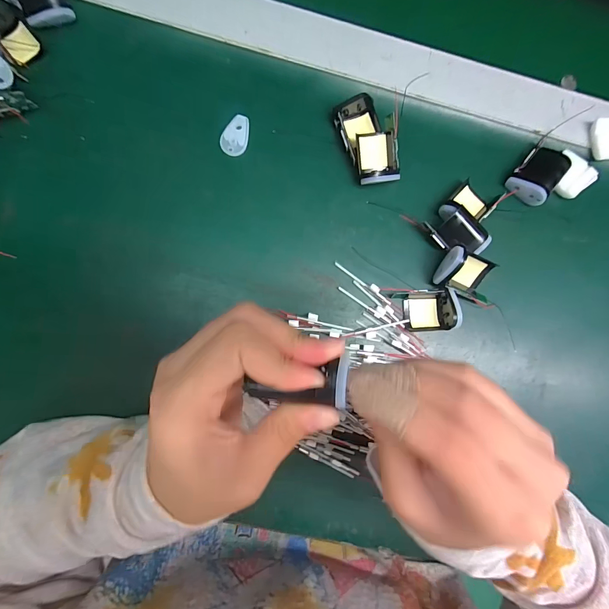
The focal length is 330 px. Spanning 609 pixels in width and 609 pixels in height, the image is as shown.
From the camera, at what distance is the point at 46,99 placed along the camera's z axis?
0.29 meters

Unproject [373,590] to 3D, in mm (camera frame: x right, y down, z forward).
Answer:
(50, 206, 231)

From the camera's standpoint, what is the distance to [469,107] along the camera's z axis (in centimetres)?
30.6

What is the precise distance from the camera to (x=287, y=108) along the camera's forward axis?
30.1 centimetres

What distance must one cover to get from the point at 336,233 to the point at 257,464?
20.8 centimetres

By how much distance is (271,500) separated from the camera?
0.907 feet

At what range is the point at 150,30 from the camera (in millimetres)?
304

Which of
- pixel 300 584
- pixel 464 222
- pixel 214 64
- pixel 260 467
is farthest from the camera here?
pixel 214 64

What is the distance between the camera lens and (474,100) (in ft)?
1.01

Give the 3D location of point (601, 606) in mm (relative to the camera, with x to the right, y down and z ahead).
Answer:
(171, 174, 179)

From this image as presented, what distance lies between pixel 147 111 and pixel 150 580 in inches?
14.31

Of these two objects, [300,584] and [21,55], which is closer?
[300,584]

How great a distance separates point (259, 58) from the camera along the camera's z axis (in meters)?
0.31

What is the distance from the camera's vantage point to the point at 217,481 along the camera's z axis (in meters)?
0.13

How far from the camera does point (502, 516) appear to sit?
10.8 centimetres

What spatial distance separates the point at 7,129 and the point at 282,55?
9.41 inches

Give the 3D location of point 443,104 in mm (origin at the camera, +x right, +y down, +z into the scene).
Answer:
(127, -182, 306)

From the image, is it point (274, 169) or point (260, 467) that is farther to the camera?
point (274, 169)

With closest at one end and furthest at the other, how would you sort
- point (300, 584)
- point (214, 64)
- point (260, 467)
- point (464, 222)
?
1. point (260, 467)
2. point (300, 584)
3. point (464, 222)
4. point (214, 64)

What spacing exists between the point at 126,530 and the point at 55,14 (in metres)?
0.39

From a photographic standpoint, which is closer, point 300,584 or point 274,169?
point 300,584

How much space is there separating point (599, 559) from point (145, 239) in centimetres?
39.0

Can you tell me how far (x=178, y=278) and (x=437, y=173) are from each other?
0.815 ft
